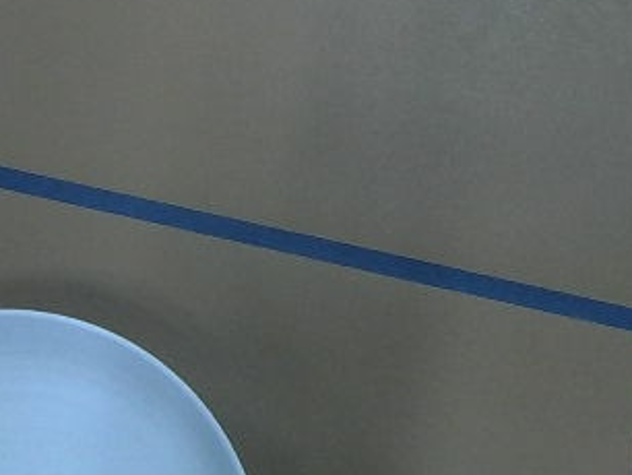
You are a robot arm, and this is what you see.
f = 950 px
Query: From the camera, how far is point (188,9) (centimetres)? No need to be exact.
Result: 46 centimetres
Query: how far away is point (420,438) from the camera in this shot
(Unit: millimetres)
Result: 419 millimetres
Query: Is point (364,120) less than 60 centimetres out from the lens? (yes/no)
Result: yes
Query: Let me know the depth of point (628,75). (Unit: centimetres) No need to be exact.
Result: 43 centimetres
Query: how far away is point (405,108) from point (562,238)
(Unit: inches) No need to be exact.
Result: 4 inches
